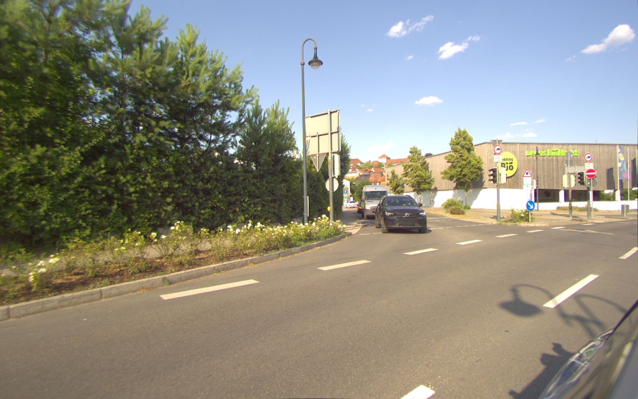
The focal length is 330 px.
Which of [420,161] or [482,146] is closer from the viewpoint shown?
[482,146]

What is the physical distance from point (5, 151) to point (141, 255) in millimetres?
3506

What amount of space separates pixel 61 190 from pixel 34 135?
1253 millimetres

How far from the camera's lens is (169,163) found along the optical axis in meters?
9.54

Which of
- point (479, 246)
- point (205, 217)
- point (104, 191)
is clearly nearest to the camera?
point (104, 191)

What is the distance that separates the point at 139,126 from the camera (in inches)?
374

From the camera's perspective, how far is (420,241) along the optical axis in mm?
11214

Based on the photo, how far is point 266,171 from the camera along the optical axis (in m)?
13.8

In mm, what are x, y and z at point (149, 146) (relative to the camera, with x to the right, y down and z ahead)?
(-4503, -1279, 8996)

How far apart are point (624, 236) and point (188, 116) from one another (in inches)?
645

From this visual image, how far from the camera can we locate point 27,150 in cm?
704

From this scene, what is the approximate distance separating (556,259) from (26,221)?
12.1 meters

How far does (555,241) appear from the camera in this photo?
36.8 feet

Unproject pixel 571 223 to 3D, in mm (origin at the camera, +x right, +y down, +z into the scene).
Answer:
(14482, 1516, 18608)

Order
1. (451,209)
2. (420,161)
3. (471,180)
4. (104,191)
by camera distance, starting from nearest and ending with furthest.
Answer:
(104,191), (451,209), (471,180), (420,161)

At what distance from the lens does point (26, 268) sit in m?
5.76

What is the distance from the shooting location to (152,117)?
9.60m

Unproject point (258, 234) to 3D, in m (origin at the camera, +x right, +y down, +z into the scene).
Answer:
(-1.36, 0.90, 8.02)

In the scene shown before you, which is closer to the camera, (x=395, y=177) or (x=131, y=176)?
(x=131, y=176)

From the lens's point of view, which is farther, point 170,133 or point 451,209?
point 451,209

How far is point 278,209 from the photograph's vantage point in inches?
555

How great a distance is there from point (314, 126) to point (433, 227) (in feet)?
24.4

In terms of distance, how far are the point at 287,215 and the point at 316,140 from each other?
3636 mm
